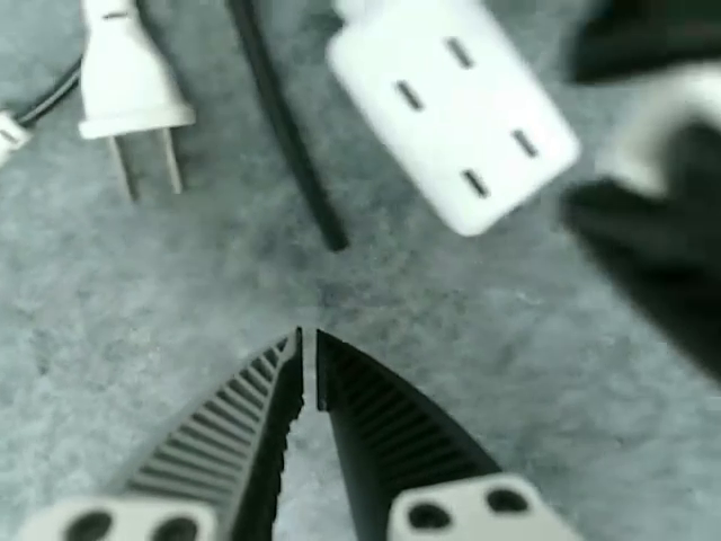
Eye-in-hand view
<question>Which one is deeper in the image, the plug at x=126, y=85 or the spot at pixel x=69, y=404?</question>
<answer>The spot at pixel x=69, y=404</answer>
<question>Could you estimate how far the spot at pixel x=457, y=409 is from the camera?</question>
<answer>14.1 centimetres</answer>
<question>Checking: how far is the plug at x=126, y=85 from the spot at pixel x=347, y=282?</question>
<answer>7.0 centimetres</answer>
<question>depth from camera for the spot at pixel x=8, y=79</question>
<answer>12.9 centimetres</answer>
